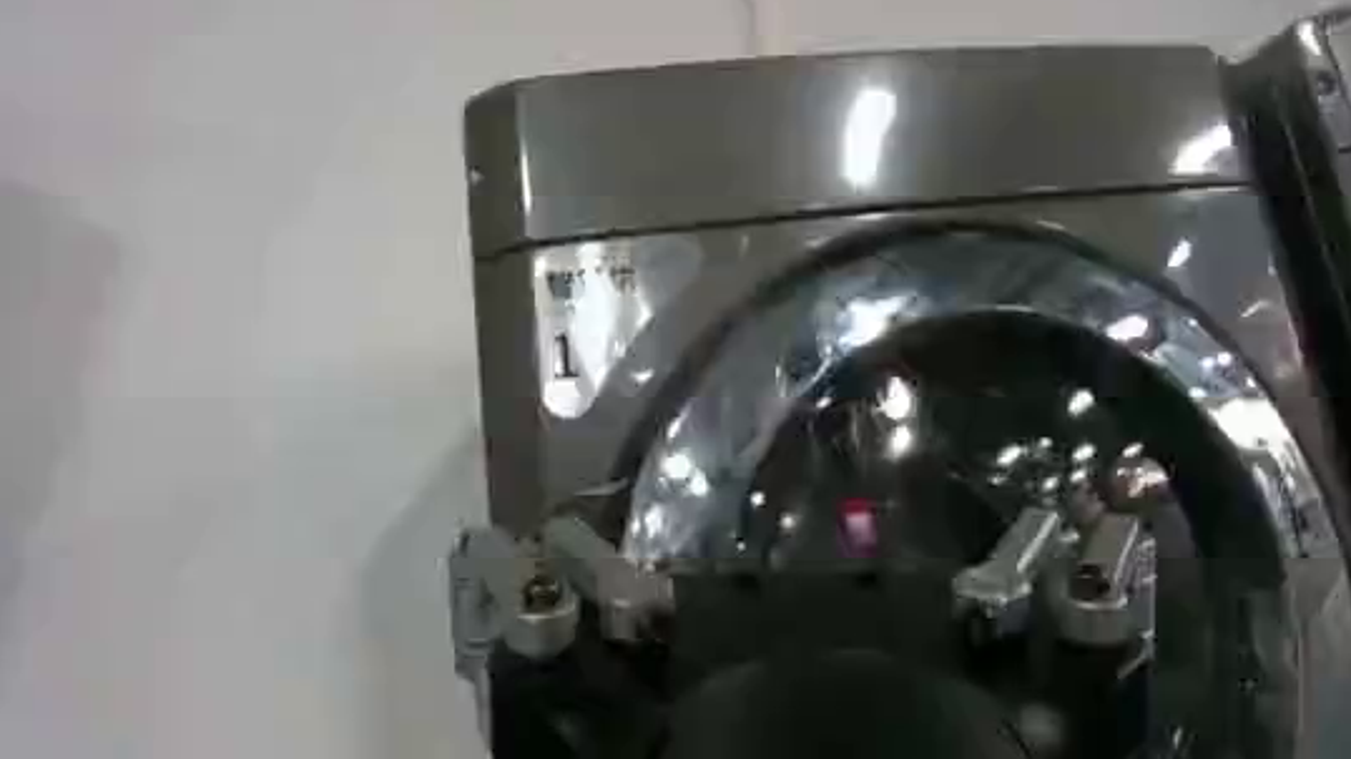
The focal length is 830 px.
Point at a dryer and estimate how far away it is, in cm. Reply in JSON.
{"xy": [920, 493], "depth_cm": 60.0}
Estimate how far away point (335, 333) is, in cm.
121.5
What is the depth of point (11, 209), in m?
1.190
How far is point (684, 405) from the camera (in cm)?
56.8
